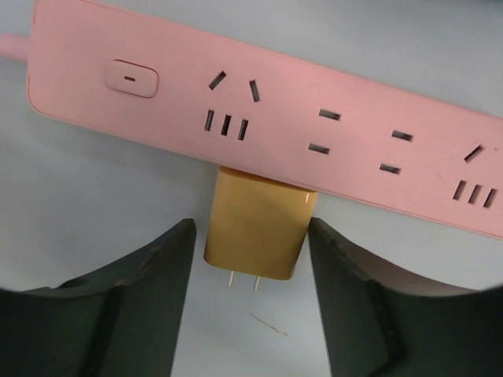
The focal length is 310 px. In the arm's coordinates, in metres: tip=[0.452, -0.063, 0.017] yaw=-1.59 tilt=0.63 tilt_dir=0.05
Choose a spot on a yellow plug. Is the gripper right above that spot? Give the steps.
Yellow plug: pixel (259, 228)
Spot straight below the gripper: (250, 227)
Offset right in the picture ≈ 0.005 m
Offset up in the picture ≈ 0.006 m
Picture right, in the arm's axes = (cos(yaw), sin(yaw)) = (cos(-1.59), sin(-1.59)) = (-0.019, -1.000)
Picture up, in the arm's axes = (-sin(yaw), cos(yaw)) = (1.000, -0.019)
Move = offset right × picture right + offset up × picture up = 0.005 × (-0.019, -1.000) + 0.006 × (1.000, -0.019) = (0.006, -0.005) m
Target = tip + move = (0.452, -0.063) + (0.006, -0.005) = (0.458, -0.068) m
Distance to move = √(0.006² + (-0.005)²) = 0.008 m
Lined up (within 0.02 m)? 0.008 < 0.02, so yes
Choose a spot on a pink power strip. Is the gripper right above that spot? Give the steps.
Pink power strip: pixel (330, 133)
Spot straight below the gripper: (250, 227)
Offset right in the picture ≈ 0.032 m
Offset up in the picture ≈ 0.046 m
Picture right, in the arm's axes = (cos(yaw), sin(yaw)) = (cos(-1.59), sin(-1.59)) = (-0.019, -1.000)
Picture up, in the arm's axes = (-sin(yaw), cos(yaw)) = (1.000, -0.019)
Move = offset right × picture right + offset up × picture up = 0.032 × (-0.019, -1.000) + 0.046 × (1.000, -0.019) = (0.045, -0.033) m
Target = tip + move = (0.452, -0.063) + (0.045, -0.033) = (0.497, -0.096) m
Distance to move = √(0.045² + (-0.033)²) = 0.056 m
Lined up (within 0.02 m)? 0.056 ≥ 0.02, so no
